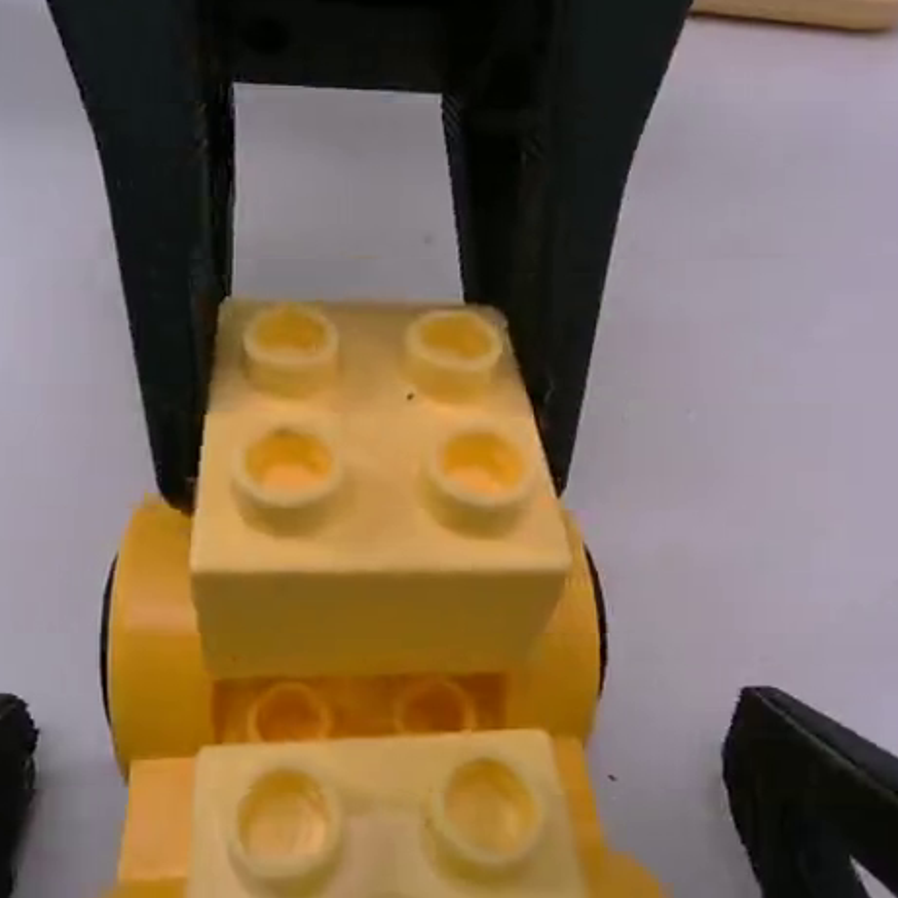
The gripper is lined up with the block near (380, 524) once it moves 1 millimeter to the left and 39 millimeters up.
